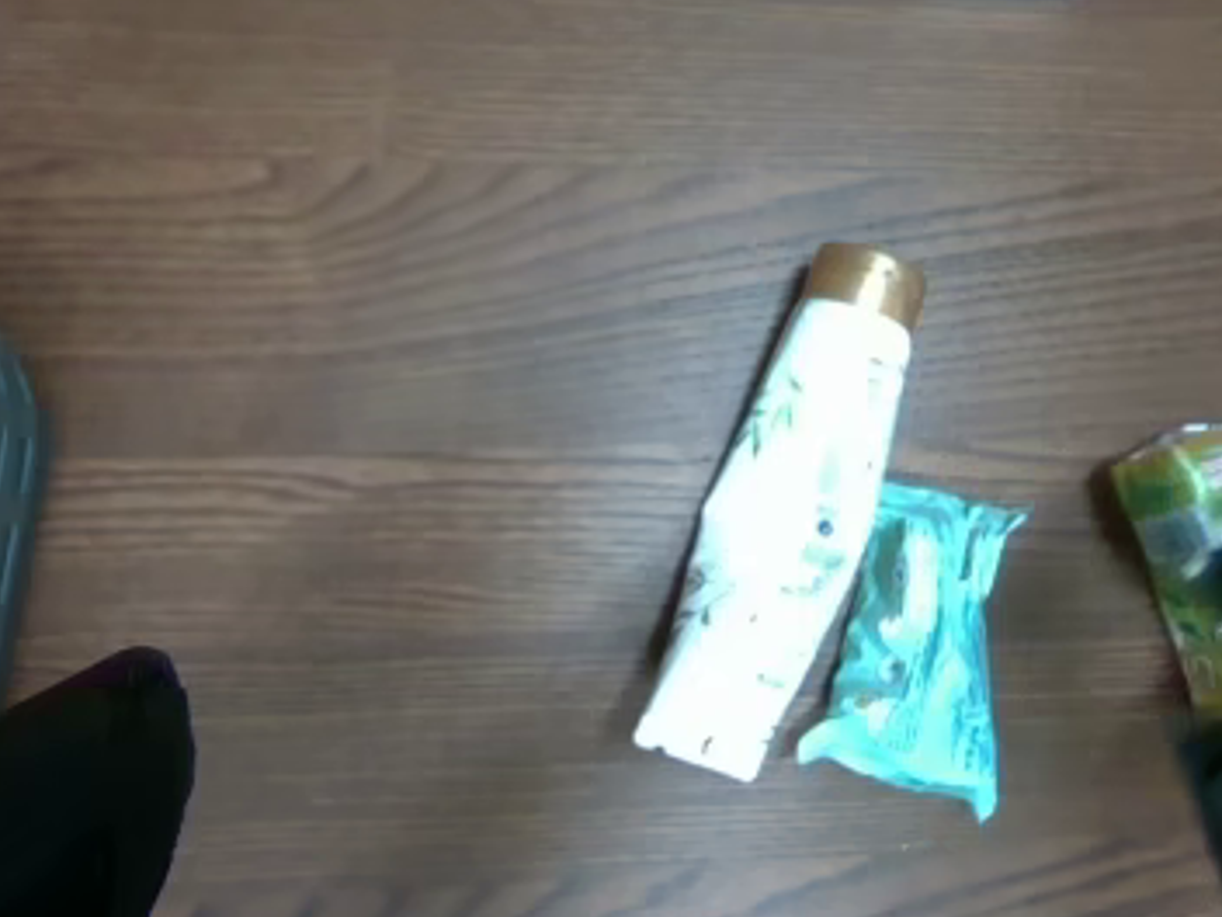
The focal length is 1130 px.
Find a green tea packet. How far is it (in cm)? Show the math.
Position in the image: (907, 731)
Opposite edges: (895, 782), (984, 504)
Apparent span = √((984 − 895)² + (782 − 504)²) = 292 px
Actual span ≈ 11.4 cm
Distance = focal length × actual span / apparent span = 1130 × 11.4 / 292 = 44.1 cm
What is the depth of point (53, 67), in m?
0.460
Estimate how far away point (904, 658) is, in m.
0.431
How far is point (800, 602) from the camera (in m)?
0.421
